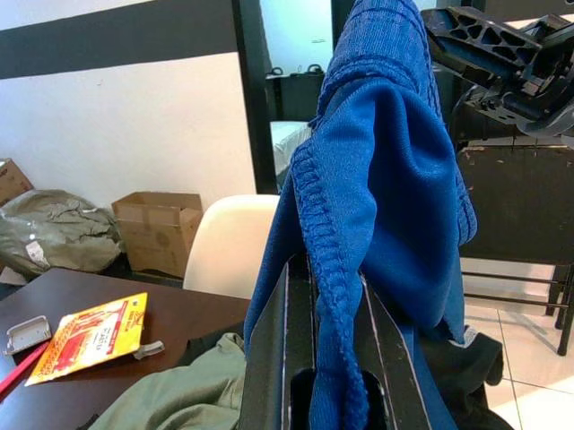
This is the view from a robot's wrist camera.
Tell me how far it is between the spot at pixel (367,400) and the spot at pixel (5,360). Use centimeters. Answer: I get 60.7cm.
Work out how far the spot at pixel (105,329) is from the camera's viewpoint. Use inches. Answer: I'd estimate 19.8in.
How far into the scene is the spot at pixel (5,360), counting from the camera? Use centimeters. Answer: Close to 48.8cm.
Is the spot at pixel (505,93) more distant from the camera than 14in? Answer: no
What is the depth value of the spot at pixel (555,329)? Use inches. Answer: 47.8in, roughly.
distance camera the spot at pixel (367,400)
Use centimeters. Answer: 6.1cm or so.
